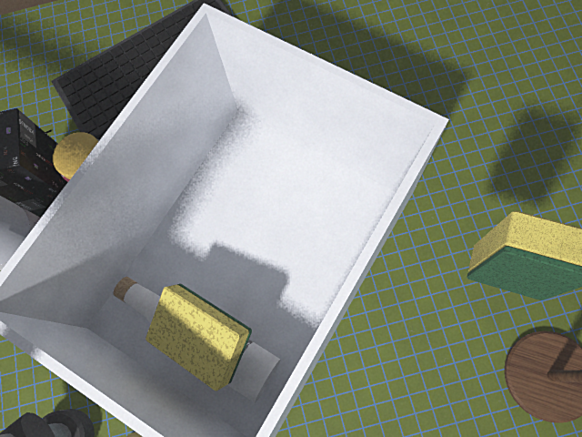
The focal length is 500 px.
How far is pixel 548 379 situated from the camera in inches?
24.03

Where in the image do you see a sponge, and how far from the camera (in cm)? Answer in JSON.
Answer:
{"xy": [198, 336], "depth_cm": 55.4}

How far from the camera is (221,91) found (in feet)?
2.236

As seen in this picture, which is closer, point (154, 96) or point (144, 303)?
point (154, 96)

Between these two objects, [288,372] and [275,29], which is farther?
[275,29]

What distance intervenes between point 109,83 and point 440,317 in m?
0.601

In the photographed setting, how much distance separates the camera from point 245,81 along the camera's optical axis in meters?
0.657

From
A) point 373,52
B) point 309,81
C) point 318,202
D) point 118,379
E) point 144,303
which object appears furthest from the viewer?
point 373,52

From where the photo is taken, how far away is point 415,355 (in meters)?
0.642

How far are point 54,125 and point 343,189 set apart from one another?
463 mm

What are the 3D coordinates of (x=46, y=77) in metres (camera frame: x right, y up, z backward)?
(-0.396, 0.228, -0.805)

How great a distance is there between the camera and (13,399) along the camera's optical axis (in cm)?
65.8

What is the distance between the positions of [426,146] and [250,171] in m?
0.308

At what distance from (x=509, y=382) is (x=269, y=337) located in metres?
0.305

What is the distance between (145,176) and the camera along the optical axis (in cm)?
61.3

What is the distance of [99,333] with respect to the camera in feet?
2.211

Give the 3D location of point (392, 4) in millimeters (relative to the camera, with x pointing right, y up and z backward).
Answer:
(164, 347, -805)

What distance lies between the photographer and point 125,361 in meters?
0.617
